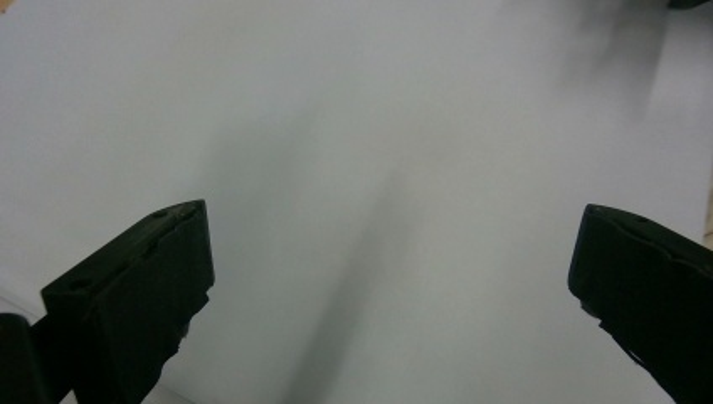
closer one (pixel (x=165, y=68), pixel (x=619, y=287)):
pixel (x=619, y=287)
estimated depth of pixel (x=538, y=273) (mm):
221
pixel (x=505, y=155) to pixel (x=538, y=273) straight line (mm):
79
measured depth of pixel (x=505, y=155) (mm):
244
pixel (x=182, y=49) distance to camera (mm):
251
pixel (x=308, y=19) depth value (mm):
267
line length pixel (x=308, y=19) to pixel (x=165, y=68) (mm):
106
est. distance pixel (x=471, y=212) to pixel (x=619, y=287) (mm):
156
